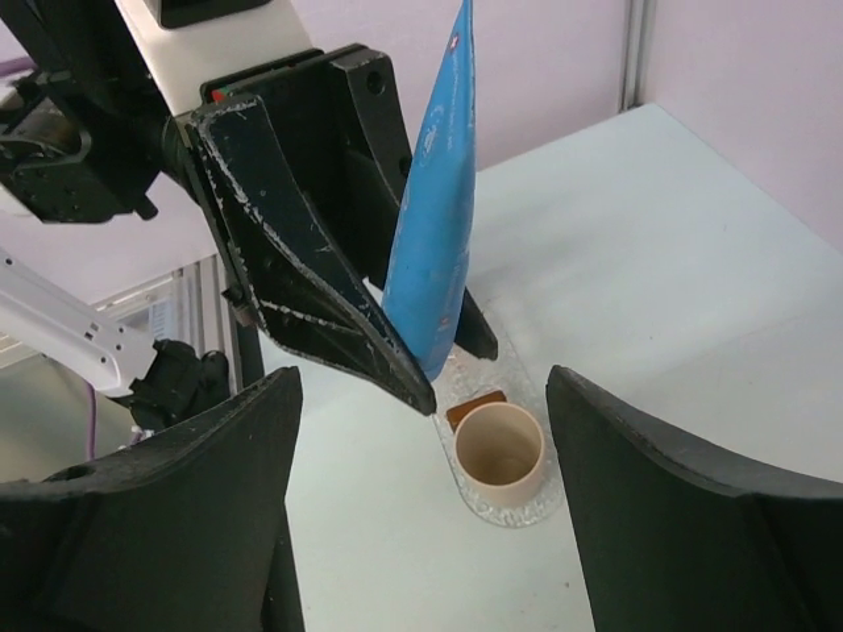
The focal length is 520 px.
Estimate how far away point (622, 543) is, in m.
0.094
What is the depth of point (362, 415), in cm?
61.2
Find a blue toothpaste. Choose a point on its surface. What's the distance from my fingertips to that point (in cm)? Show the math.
Where the fingertips would meet: at (423, 377), depth: about 14.9 cm
Blue toothpaste: at (428, 262), depth: about 13.9 cm
Forward = object depth - fingertip depth = 13.9 - 14.9 = -1.0 cm
Right of the fingertips: about 0.2 cm
Down from the fingertips: about -3.2 cm
Total distance = sqrt(forward^2 + right^2 + down^2) = sqrt((-1.0)^2 + 0.2^2 + (-3.2)^2) = 3.4 cm
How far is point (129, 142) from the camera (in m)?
0.254
